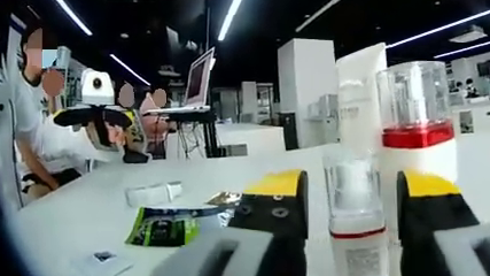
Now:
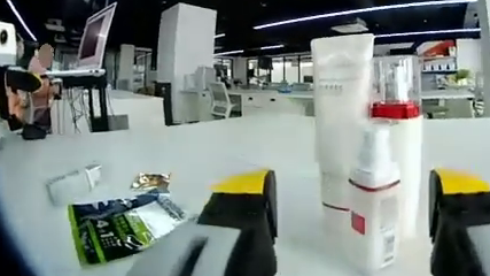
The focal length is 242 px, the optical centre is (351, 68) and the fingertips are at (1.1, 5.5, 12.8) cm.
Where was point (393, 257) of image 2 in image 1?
out of view
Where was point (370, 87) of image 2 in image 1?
[381, 107]
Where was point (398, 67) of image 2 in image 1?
[409, 76]
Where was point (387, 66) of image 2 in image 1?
[394, 81]
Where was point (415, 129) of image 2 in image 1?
[446, 150]
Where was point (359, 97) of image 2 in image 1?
[372, 118]
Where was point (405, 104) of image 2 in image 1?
[417, 122]
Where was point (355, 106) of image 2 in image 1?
[369, 129]
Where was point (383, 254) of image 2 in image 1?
out of view
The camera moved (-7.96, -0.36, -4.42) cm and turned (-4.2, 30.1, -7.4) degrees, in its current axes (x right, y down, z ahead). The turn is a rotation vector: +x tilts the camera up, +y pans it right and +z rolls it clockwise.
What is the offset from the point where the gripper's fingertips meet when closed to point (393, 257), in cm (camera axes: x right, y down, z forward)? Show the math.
Match in image 1: out of view, so can't triangulate
Estimated depth ≈ 13.9 cm
Right of the camera ≈ 3.1 cm
Down from the camera ≈ 14.1 cm
Offset = (right, down, depth) − fingertips = (3.1, 14.1, 13.9) − (1.1, 5.5, 12.8) = (2.0, 8.6, 1.1) cm
Between the fingers? no
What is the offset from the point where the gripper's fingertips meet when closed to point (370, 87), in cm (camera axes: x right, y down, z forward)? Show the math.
Match in image 1: (381, 107)
Lens distortion: small
With the camera's turn undone = (381, 107) rotated by (4.2, -30.1, 7.4) degrees = (244, 86)
Shift in x = 244 − 370 = -126 px
Pixels from centre = 244 − 351 = -107 px
Depth = (focal length × move right − pixels from centre × move ahead) / shift = (242 × (-7.96) − (-107) × (-4.42)) / (-126) = (-1926.32 − 472.94) / (-126) = -2399.26 / (-126) = 19.0 cm
Right of the camera = (x − centre x) × depth / focal length = (370 − 351) × 19.0 / 242 = 1.5 cm
Down from the camera = (y − centre y) × depth / focal length = (87 − 68) × 19.0 / 242 = 1.5 cm
Offset = (right, down, depth) − fingertips = (1.5, 1.5, 19.0) − (1.1, 5.5, 12.8) = (0.4, -4.0, 6.2) cm
Between the fingers? no
